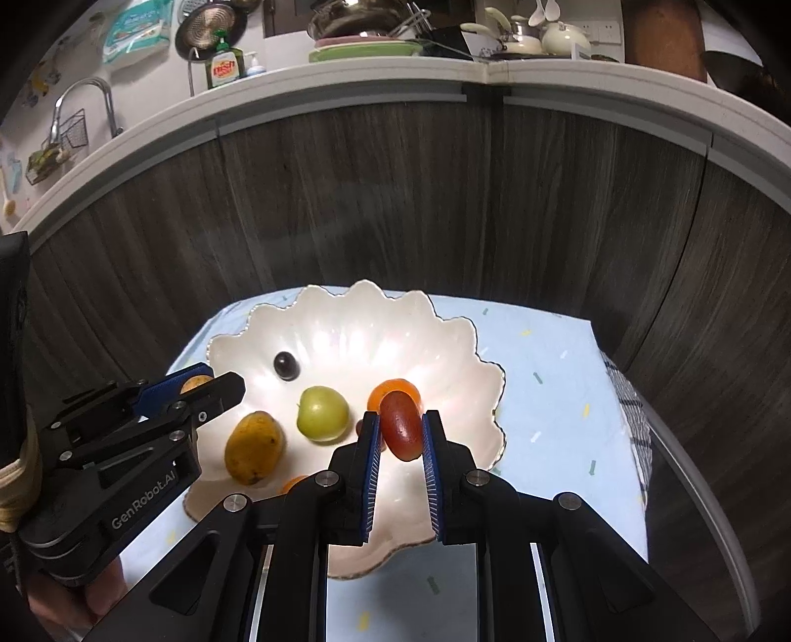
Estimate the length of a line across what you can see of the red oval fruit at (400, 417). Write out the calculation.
True size ≈ 2.9 cm
Endpoints: (399, 390), (402, 460)
Apparent size = √((402 − 399)² + (460 − 390)²) = 70 px
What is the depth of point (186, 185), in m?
0.325
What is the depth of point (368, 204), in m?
0.462
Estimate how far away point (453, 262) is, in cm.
60.3
